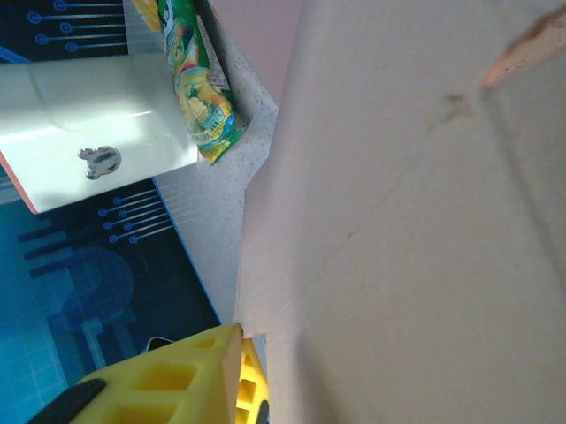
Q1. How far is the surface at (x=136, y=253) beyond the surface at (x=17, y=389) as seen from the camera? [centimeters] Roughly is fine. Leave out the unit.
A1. 17

